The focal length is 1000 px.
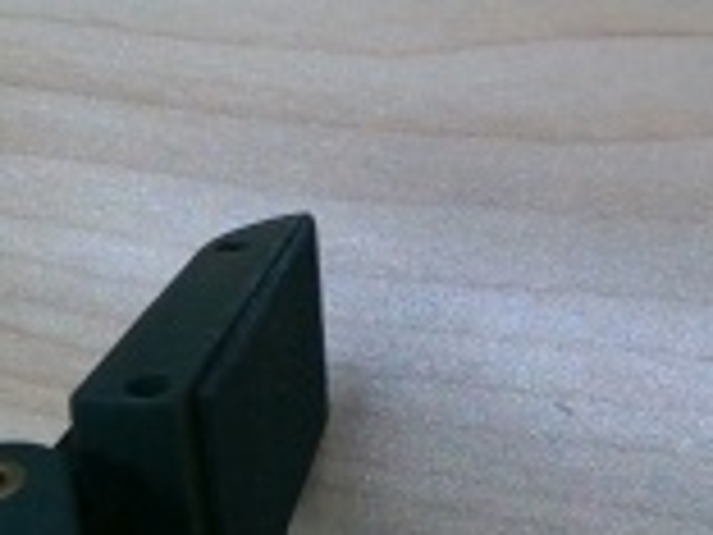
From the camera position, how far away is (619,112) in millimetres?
126

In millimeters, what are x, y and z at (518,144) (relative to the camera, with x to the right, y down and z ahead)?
(21, -16, 125)

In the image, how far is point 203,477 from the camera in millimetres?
69

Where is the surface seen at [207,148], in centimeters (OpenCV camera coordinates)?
(-1.8, -1.5, 13.1)

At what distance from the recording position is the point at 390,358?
11.5 cm

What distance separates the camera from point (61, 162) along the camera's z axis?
133 millimetres

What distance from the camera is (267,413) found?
80 millimetres

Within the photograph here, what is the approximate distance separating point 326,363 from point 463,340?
16 millimetres

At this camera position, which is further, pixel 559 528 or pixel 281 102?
pixel 281 102

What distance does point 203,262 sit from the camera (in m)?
0.087

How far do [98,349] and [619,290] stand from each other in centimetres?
6.0

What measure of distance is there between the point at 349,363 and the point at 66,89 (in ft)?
0.181

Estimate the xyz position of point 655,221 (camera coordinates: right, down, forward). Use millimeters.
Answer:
(37, -6, 118)

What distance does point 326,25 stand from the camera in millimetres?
138

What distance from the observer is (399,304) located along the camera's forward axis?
11.8 centimetres

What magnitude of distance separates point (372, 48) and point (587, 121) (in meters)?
0.031

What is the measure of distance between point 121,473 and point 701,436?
0.064 m

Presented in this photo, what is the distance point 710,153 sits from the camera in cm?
12.1

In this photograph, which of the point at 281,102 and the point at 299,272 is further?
the point at 281,102

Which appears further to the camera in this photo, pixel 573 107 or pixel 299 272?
pixel 573 107

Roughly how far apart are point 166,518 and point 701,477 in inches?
2.37
